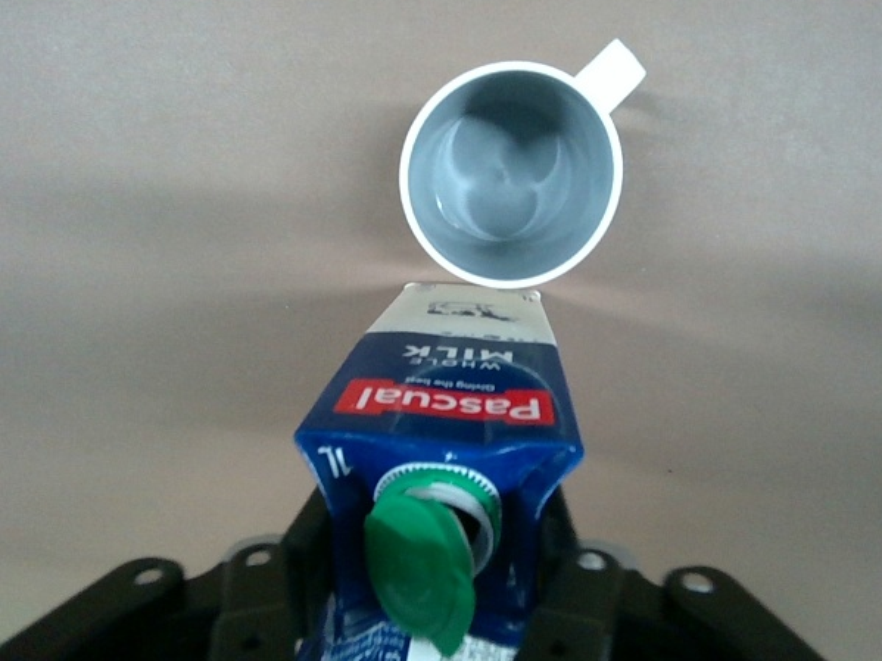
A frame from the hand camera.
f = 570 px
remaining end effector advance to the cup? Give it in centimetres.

About 14.0cm, forward only.

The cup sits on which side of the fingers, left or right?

The cup? right.

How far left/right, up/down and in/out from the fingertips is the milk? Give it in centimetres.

0.1cm to the right, 3.9cm up and 1.4cm back.

